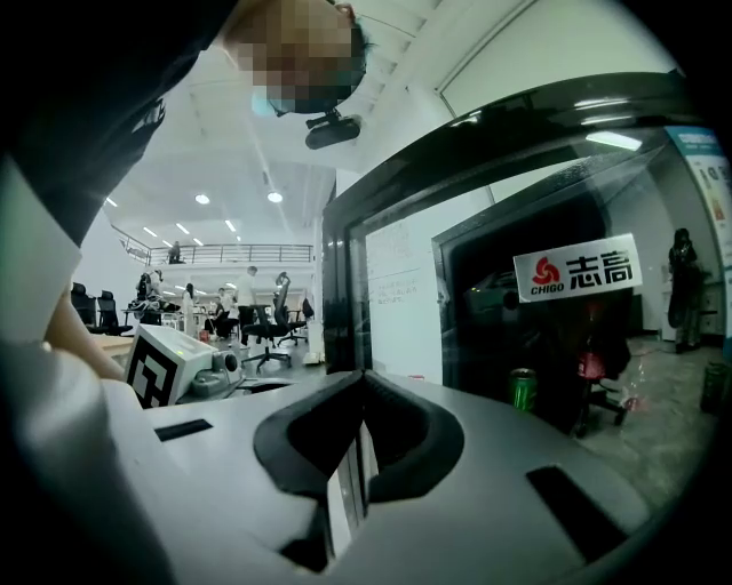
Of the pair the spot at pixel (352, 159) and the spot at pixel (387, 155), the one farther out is the spot at pixel (352, 159).
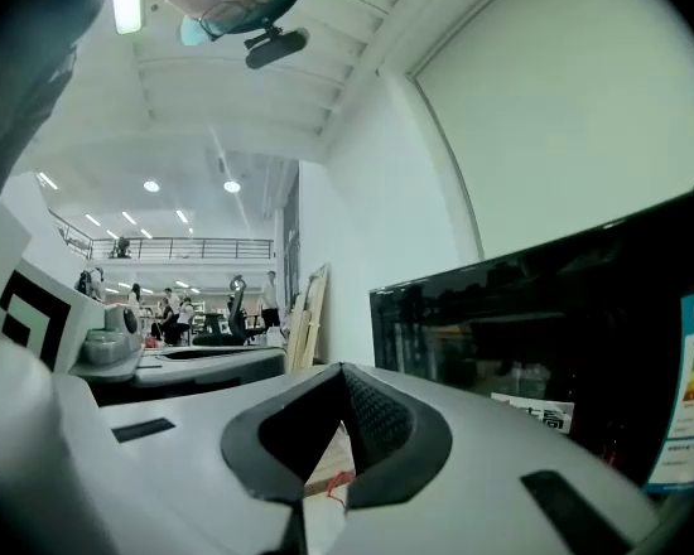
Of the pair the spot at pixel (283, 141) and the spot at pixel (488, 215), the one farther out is the spot at pixel (283, 141).
